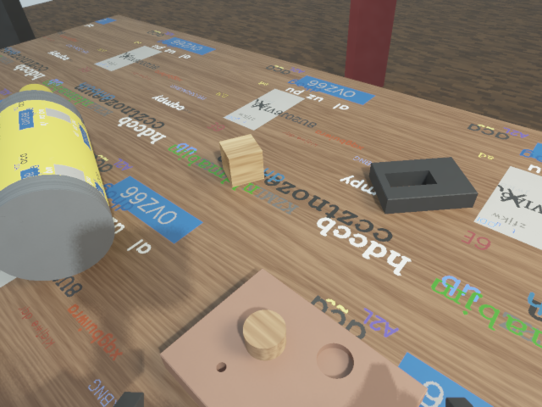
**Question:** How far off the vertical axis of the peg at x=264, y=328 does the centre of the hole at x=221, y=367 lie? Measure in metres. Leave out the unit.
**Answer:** 0.024

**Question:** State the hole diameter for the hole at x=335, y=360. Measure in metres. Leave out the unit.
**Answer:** 0.017

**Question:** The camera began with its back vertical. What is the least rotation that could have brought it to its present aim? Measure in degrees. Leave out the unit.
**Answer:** 41

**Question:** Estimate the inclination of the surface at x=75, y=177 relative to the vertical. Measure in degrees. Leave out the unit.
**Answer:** 47

